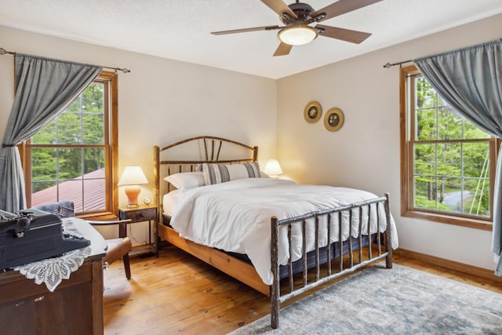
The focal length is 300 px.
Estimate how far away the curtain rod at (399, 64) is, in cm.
374.6
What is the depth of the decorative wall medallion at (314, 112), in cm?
478.5
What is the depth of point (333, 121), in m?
4.480
